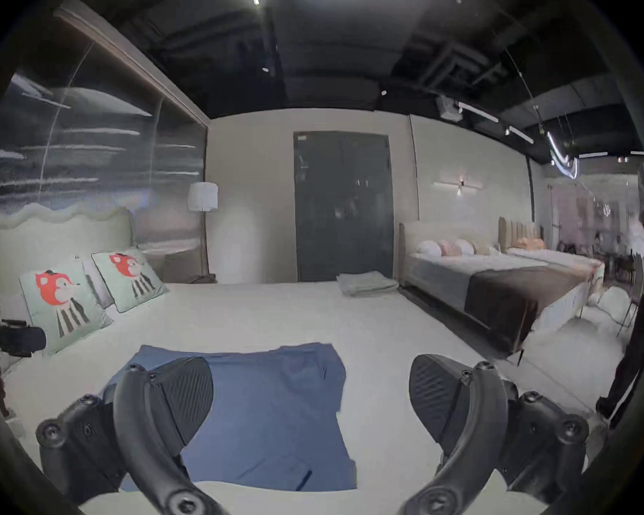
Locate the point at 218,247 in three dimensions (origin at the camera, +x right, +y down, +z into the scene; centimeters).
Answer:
(-152.9, -15.5, 276.4)

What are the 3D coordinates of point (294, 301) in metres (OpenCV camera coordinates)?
(-0.136, 0.215, 0.987)

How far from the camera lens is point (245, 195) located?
2.71 m

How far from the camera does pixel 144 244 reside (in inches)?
56.21

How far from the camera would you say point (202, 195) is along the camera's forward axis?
1930mm

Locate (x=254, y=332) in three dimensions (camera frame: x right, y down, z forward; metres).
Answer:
(-0.237, 0.263, 0.660)

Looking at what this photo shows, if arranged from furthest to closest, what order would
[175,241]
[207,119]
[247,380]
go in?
[207,119] > [175,241] > [247,380]

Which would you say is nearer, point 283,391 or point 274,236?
point 283,391

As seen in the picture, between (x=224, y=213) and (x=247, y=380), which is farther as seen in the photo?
(x=224, y=213)

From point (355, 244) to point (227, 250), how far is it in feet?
6.18

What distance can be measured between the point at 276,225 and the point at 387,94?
2.92 m

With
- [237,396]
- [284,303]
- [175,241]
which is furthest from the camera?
[175,241]

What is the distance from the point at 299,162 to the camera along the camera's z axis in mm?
2720

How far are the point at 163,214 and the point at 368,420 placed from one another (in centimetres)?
243.0

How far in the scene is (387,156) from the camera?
2788mm

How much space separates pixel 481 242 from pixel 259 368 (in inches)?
138.61

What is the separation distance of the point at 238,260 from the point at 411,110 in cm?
376.7

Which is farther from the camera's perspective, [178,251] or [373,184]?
[373,184]

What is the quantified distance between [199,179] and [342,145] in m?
2.15

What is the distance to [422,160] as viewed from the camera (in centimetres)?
280.2

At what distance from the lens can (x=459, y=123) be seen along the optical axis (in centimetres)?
277.0

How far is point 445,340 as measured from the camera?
0.56m

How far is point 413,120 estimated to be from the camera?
8.857 feet
